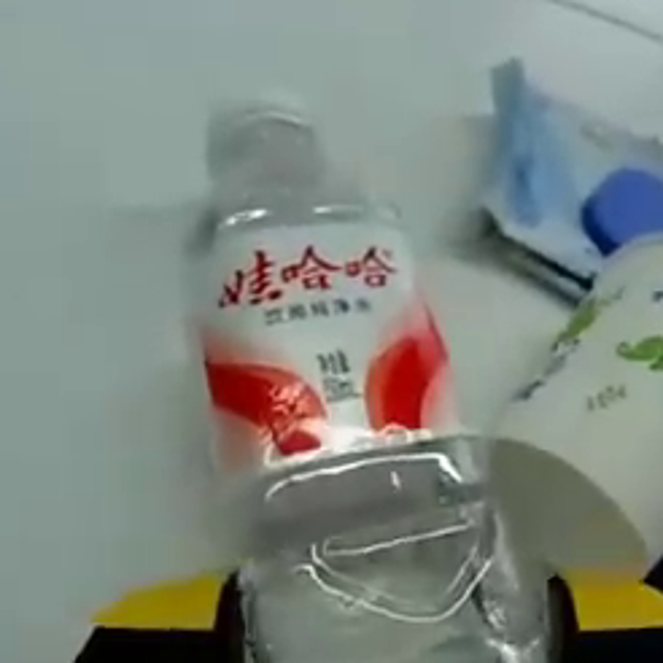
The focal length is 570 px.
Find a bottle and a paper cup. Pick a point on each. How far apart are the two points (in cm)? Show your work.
Bottle: pixel (389, 615), depth ≈ 9.4 cm
Paper cup: pixel (653, 389), depth ≈ 11.3 cm
Offset in the image plane ≈ 6.9 cm
Depth offset = 11.3 - 9.4 = 1.9 cm
Total distance = √(offset in the image plane² + depth offset²) = √(6.9² + 1.9²) = 7.2 cm
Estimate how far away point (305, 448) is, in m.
0.094
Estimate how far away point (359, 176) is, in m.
0.208
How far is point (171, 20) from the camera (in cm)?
23.8
